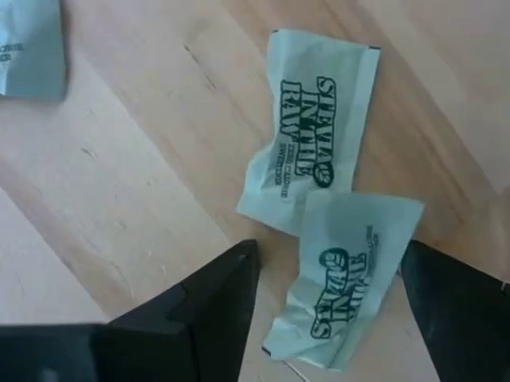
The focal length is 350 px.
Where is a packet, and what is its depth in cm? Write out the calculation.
Position in the image: (321, 67)
Edge pixels: (285, 232), (327, 37)
Size in pixels = sqrt((327 - 285)**2 + (232 - 37)**2) = 199 px
Physical size ~ 5.8 cm
Distance = focal length * physical size / size in pixels = 350 * 5.8 / 199 = 10.2 cm
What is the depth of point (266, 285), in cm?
10.5
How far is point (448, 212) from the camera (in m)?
0.106
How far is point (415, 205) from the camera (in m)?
0.098
